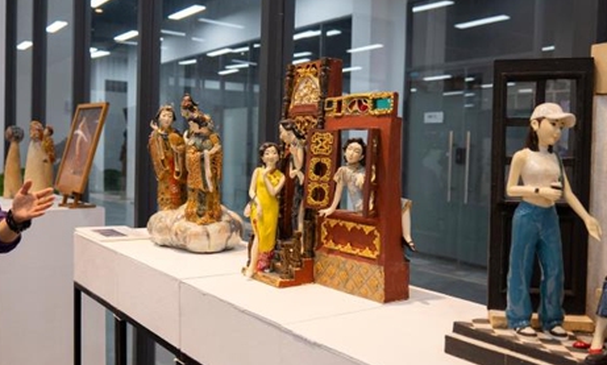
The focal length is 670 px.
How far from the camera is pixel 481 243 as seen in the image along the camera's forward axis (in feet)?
5.09

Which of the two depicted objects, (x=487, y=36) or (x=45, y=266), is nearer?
(x=487, y=36)

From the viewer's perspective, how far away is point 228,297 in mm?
1346

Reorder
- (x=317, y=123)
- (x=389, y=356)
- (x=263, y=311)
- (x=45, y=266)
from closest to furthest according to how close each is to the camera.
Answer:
(x=389, y=356) → (x=263, y=311) → (x=317, y=123) → (x=45, y=266)

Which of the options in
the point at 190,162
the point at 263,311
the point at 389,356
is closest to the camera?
the point at 389,356

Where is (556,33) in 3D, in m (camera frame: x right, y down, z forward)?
(0.51, -0.30, 1.36)

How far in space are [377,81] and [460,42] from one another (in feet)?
0.92

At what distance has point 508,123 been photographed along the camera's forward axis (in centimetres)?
105

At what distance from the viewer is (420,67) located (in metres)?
1.75

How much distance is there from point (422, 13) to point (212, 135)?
67 centimetres

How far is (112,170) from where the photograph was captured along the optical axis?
3.30 m

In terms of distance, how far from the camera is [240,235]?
2031mm

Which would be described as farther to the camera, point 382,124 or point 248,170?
point 248,170

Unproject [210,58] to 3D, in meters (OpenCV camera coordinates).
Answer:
(-0.35, -0.47, 2.56)

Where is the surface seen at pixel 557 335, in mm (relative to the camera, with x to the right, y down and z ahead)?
(363, 219, 940)

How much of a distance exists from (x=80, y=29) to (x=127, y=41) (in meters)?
0.47

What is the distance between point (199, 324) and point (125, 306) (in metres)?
0.46

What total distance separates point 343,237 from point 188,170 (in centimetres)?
68

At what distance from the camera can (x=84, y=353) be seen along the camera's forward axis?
3.16 metres

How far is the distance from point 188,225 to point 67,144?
4.58 ft

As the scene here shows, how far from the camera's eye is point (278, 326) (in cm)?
115

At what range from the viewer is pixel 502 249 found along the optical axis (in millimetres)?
1053

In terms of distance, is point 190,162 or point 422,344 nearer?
point 422,344
